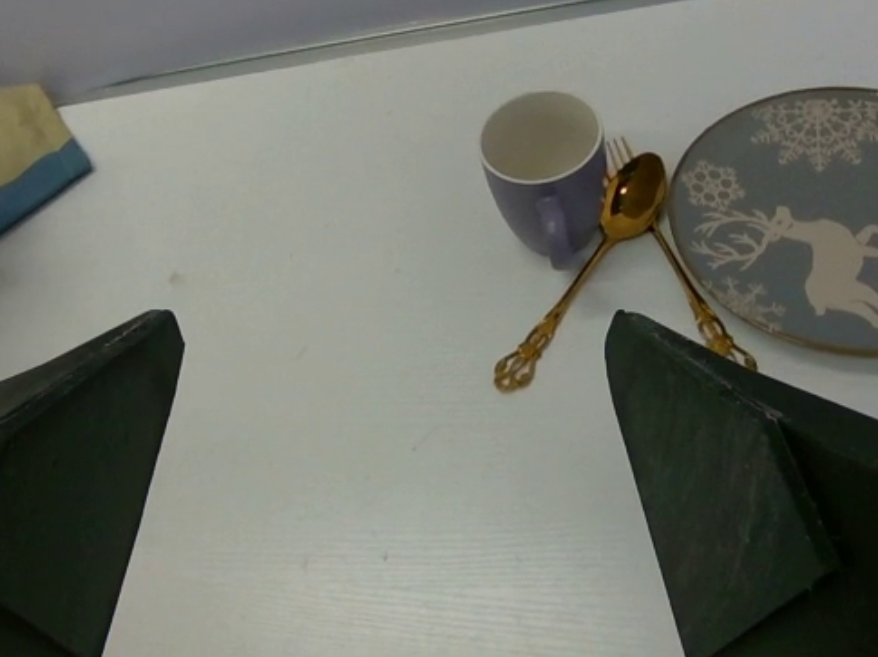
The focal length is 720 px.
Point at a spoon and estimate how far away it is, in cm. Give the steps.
Location: (634, 196)
Edges: (517, 390), (658, 160)
Span in the image = sqrt((658 - 517)^2 + (390 - 160)^2) = 270 px
Physical span: about 19.1 cm
Depth = focal length * physical span / span in the image = 720 * 19.1 / 270 = 50.9 cm
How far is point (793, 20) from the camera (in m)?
0.585
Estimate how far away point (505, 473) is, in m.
0.439
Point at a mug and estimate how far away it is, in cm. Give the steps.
Location: (562, 178)
Edges: (490, 186), (604, 175)
Span in the image = sqrt((604 - 490)^2 + (186 - 175)^2) = 115 px
Physical span: about 7.1 cm
Depth = focal length * physical span / span in the image = 720 * 7.1 / 115 = 44.5 cm
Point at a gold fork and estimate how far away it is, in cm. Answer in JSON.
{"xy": [710, 326], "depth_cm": 45.2}
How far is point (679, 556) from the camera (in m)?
0.109
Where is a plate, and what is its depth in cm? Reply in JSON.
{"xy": [822, 201], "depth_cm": 47.4}
